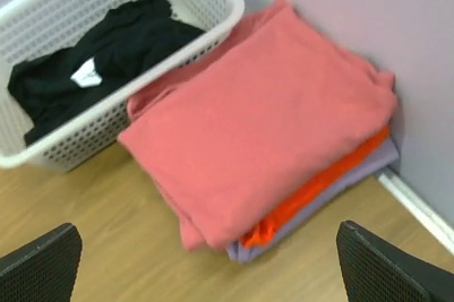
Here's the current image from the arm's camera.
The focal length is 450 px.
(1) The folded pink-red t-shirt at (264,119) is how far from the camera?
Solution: 47.8 cm
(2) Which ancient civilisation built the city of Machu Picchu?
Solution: Machu Picchu was built by the Inca civilisation in the fifteenth century.
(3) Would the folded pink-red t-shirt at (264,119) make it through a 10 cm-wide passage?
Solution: nope
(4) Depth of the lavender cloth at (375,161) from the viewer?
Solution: 49.1 cm
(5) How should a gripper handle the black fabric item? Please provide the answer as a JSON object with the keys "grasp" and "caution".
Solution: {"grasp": "Pinch a raised fold of the fabric and lift it slowly upward", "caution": "Avoid catching the rim of the basket"}
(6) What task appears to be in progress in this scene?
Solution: Folding and stacking laundry
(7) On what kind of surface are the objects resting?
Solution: A light brown, wood-look surface
